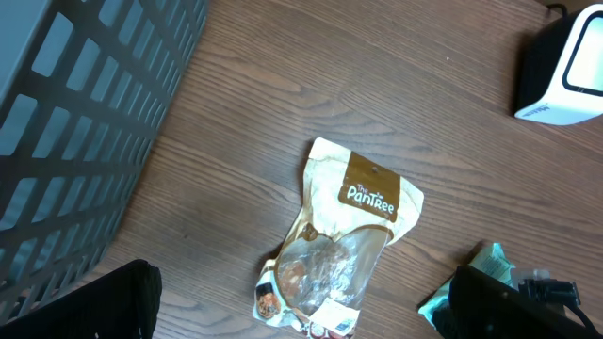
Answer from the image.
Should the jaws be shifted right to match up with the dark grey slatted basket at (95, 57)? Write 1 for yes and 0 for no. 0
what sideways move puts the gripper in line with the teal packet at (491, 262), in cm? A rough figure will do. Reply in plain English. In the left-right direction, the teal packet at (491, 262) is displaced from the claw by 23 cm right.
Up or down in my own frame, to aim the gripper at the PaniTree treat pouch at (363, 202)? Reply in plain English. In the tool frame, the vertical direction toward the PaniTree treat pouch at (363, 202) is down.
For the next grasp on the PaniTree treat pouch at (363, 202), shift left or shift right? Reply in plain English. In the photo, the PaniTree treat pouch at (363, 202) is found to the right of the gripper.
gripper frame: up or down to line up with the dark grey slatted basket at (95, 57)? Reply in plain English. For pointing at the dark grey slatted basket at (95, 57), the required vertical shift in the gripper's frame is up.
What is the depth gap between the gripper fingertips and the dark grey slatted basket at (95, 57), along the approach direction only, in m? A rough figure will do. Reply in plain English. Projected onto the approach axis, the distance from the fingertips to the dark grey slatted basket at (95, 57) comes to 0.10 m.
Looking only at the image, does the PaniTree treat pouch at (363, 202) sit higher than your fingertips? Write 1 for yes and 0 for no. 1.
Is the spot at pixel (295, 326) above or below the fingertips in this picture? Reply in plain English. In the picture, the spot at pixel (295, 326) is below the fingertips.
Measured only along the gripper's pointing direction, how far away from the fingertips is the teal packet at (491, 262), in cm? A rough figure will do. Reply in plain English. Along where the gripper points, the separation between its tips and the teal packet at (491, 262) is 22 cm.
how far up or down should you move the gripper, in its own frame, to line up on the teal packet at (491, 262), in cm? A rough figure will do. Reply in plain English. The up/down move of the end effector in its own frame that lines it up with the teal packet at (491, 262) is 19 cm down.
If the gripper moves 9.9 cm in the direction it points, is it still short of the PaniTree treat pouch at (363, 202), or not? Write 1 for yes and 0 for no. 1
